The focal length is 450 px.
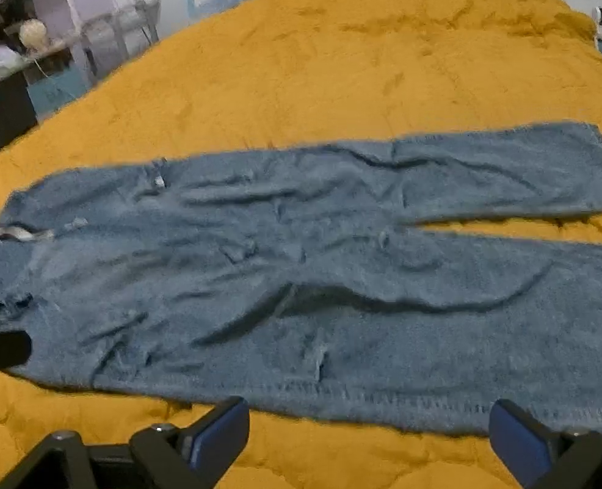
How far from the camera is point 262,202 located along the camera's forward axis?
0.59 m

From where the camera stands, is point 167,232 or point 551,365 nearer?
point 551,365

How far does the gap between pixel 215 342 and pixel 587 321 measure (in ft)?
0.93

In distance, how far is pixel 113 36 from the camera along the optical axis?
81.28 inches

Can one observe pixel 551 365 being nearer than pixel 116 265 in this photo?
Yes

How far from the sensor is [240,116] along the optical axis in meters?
0.90

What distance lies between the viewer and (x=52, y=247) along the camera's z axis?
0.55m

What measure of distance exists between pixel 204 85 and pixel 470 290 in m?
1.05

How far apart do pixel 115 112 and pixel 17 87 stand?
183.9 centimetres

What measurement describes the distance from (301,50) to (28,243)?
3.240ft

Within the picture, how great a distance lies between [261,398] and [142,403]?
0.09 meters

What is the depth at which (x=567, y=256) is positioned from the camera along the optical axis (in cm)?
36.6

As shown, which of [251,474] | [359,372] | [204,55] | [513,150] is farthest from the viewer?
[204,55]

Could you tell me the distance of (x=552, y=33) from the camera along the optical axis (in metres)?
1.19

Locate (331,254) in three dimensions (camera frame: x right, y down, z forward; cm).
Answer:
(2.6, 0.9, 38.6)

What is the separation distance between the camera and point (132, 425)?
270 mm

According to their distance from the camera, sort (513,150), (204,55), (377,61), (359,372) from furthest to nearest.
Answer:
(204,55) → (377,61) → (513,150) → (359,372)

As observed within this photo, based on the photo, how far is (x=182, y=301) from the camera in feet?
1.35

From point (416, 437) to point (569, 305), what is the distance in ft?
0.56

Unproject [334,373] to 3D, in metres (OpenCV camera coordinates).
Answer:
(0.021, 0.085, 0.292)

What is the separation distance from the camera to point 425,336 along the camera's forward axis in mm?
305

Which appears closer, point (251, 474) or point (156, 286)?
point (251, 474)

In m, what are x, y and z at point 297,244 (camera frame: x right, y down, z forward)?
(-0.004, 0.000, 0.453)
